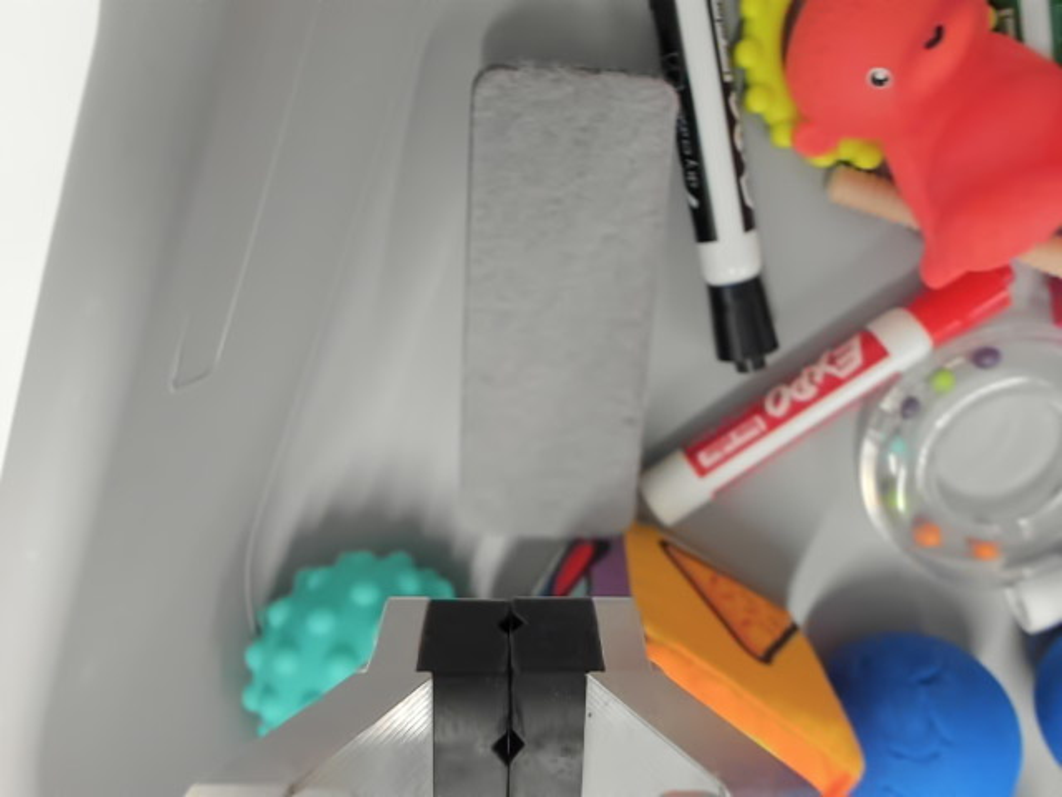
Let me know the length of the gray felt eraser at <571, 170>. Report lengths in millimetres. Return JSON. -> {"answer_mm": 129}
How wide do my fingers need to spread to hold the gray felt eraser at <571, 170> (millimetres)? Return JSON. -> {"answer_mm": 51}
